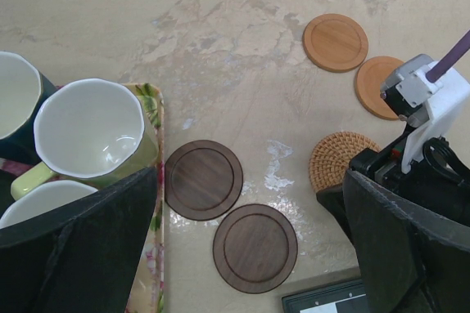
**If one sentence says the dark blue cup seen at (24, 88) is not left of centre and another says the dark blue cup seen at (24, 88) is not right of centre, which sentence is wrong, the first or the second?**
the first

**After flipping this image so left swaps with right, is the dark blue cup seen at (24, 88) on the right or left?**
right

